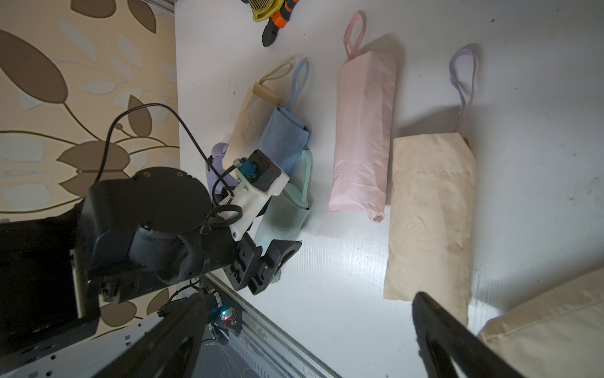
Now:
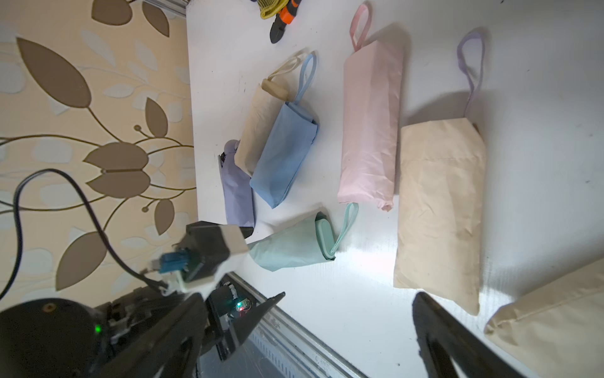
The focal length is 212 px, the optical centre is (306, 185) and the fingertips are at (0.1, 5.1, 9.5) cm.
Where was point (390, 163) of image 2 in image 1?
[382, 173]
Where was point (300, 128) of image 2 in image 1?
[291, 134]
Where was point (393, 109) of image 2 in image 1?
[386, 120]
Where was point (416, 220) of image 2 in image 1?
[407, 232]
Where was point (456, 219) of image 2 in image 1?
[447, 232]
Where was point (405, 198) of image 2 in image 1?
[397, 210]
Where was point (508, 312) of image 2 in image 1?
[496, 326]
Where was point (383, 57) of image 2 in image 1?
[377, 68]
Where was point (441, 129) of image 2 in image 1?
[434, 143]
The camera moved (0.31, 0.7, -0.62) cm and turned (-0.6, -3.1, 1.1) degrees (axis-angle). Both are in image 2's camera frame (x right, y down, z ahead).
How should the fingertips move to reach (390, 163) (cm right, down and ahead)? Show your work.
Same point in image 1: (382, 173)
Lens distortion: small
Corrected for the turn = (382, 173) rotated by (0.6, 3.1, -1.1) degrees = (395, 169)
Disparity in y = 169 − 163 = 6 px, too small to triangulate
Estimated depth ≈ 23.2 cm
Right of the camera = (x − centre x) × depth ÷ focal length = (390 − 306) × 23.2 ÷ 212 = 9.2 cm
Down from the camera = (y − centre y) × depth ÷ focal length = (163 − 185) × 23.2 ÷ 212 = -2.4 cm
Offset = (right, down, depth) − fingertips = (9.2, -2.4, 23.2) − (0.1, 5.1, 9.5) = (9.1, -7.5, 13.7) cm
Would the fingertips close on that exact spot? no
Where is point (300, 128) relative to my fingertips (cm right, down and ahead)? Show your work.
Same point in image 1: (291, 134)
Lens distortion: small
Corrected for the turn = (291, 134) rotated by (0.6, 3.1, -1.1) degrees = (301, 132)
Disparity in y = 132 − 128 = 4 px, too small to triangulate
Estimated depth ≈ 31.5 cm
Right of the camera ≈ -1.0 cm
Down from the camera ≈ -7.9 cm
Offset = (right, down, depth) − fingertips = (-1.0, -7.9, 31.5) − (0.1, 5.1, 9.5) = (-1.1, -13.0, 22.0) cm
Would the fingertips close on that exact spot? no
